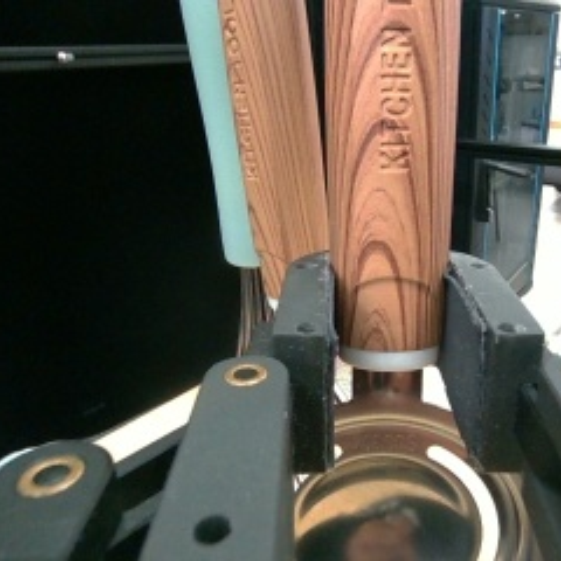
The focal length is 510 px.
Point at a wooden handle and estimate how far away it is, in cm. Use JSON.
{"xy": [393, 38], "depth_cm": 8.8}
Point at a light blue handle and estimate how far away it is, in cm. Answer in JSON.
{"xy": [213, 113], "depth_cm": 15.4}
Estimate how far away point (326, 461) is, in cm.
8.0
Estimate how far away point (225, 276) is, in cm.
141.2
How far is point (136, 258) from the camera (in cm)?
121.4
